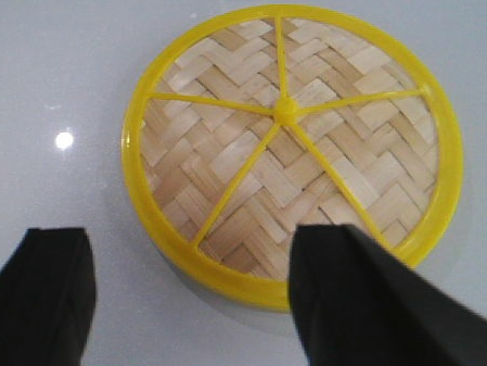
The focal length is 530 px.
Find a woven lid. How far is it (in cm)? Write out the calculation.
Location: (281, 117)
Edges: (135, 203), (443, 96)
Span in pixels = √((443 − 135)² + (203 − 96)²) = 326 px
True span ≈ 21.5 cm
Depth = focal length × true span / span in pixels = 530 × 21.5 / 326 = 35.0 cm
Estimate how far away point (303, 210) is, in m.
0.314
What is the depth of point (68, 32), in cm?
44.2
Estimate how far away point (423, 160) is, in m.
0.332
